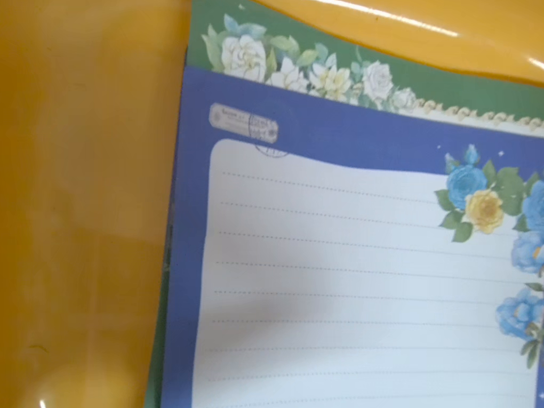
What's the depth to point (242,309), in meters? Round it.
0.12 meters

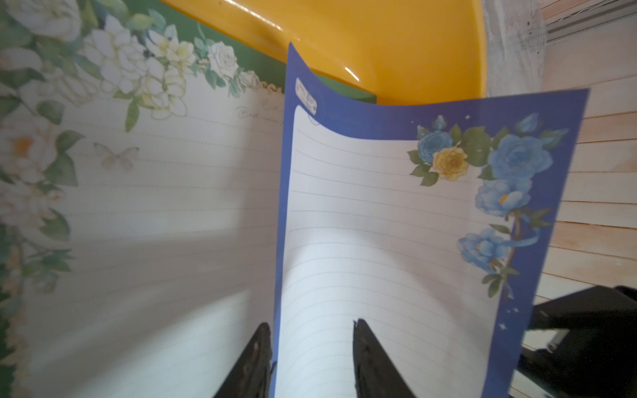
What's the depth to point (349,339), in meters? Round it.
0.14 meters

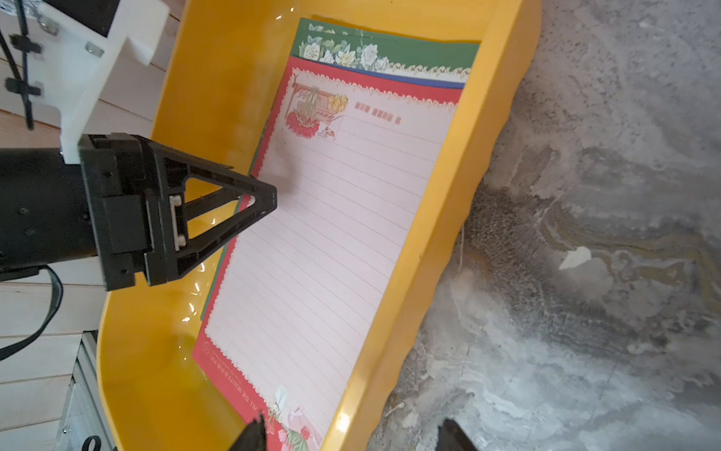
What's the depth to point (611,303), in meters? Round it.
0.14 meters

